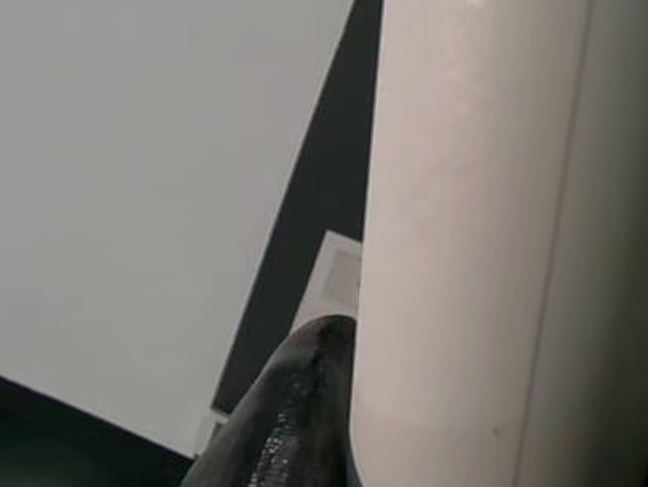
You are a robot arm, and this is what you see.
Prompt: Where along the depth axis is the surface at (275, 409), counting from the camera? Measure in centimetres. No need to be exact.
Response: Somewhere near 7 centimetres.

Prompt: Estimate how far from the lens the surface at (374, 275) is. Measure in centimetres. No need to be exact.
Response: The surface at (374, 275) sits about 7 centimetres away.

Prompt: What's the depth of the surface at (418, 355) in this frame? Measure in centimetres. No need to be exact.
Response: The camera is 6 centimetres from the surface at (418, 355).

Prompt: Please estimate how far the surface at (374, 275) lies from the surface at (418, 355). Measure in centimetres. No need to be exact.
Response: The distance is about 1 centimetre.

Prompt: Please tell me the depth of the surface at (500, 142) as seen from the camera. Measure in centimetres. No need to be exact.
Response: 5 centimetres, roughly.

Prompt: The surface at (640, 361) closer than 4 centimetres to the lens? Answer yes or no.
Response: No

